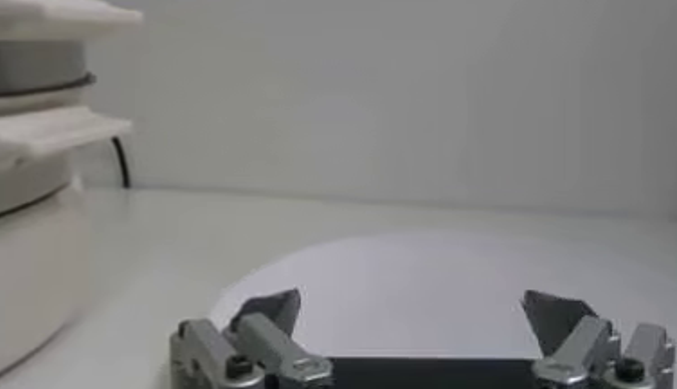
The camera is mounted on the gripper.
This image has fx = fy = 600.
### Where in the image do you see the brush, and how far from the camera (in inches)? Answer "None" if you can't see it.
None

### Locate the plate and estimate the distance from the camera (inches). Answer "None" if you can't see it.
<434, 262>, 17.8 inches

### Find the depth of the point at <539, 162>.
24.9 inches

### Please report the distance between the lens and the point at <261, 119>.
25.8 inches

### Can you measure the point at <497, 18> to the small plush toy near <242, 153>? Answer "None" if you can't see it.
None

